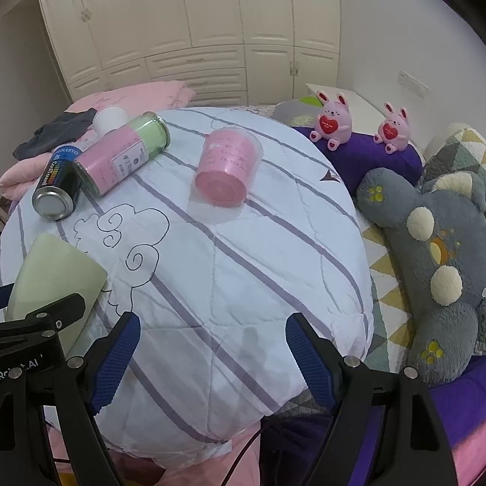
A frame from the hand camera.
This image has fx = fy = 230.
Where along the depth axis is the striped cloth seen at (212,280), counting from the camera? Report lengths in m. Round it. 0.19m.
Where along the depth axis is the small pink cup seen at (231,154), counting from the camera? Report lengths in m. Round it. 0.21m.
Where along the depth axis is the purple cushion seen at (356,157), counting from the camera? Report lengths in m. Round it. 0.53m.
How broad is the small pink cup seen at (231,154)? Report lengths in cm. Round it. 6cm.
